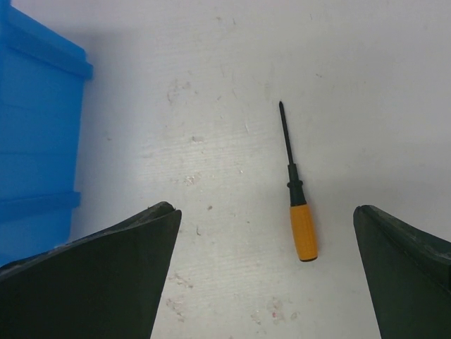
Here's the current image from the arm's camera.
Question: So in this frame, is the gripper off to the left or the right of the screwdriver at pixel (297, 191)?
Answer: Left.

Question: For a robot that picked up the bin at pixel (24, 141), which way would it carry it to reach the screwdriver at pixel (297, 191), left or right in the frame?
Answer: Right.

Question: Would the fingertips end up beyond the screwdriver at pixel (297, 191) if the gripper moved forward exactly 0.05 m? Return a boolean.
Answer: False

